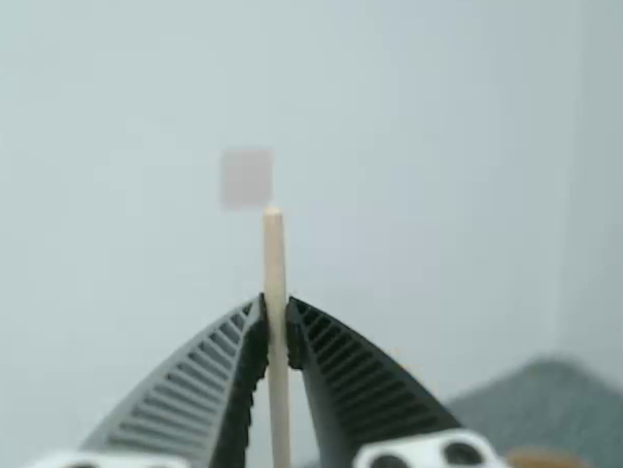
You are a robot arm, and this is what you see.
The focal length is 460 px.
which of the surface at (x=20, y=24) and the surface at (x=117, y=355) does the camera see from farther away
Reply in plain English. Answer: The surface at (x=117, y=355), I'd say.
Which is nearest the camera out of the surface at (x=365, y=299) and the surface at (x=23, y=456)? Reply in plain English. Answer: The surface at (x=23, y=456) is closest.
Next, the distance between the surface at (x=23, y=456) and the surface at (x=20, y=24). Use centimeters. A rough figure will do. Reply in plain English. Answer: It's about 39 centimeters.
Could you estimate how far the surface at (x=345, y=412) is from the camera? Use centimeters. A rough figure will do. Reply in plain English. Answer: Estimated at 9 centimeters.
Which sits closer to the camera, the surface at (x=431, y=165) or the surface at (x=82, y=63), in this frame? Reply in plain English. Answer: Going with the surface at (x=82, y=63).
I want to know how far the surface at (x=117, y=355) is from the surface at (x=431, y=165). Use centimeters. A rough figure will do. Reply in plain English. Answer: I get 43 centimeters.
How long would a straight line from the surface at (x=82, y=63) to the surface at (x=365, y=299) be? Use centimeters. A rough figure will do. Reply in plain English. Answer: Somewhere around 40 centimeters.
